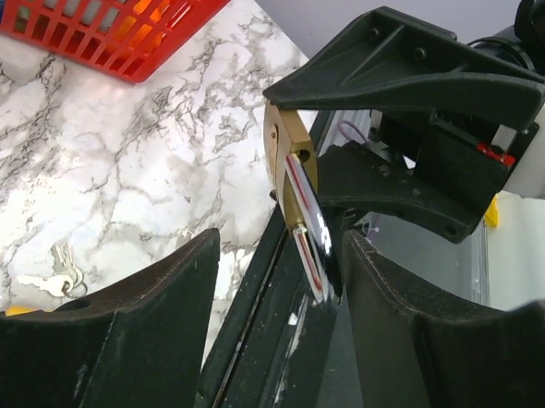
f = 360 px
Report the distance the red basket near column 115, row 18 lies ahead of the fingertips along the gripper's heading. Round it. 25 cm.
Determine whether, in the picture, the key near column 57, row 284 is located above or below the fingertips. Below.
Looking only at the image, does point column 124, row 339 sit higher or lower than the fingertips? Lower.
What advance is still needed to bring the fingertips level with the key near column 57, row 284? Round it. 6 cm.
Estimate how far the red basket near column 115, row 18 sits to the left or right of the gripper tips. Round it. Left 16 cm.
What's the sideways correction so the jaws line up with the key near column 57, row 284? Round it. Left 20 cm.
